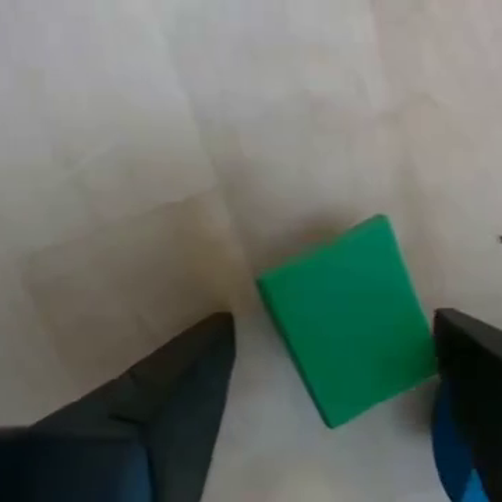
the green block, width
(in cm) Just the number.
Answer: 2.8
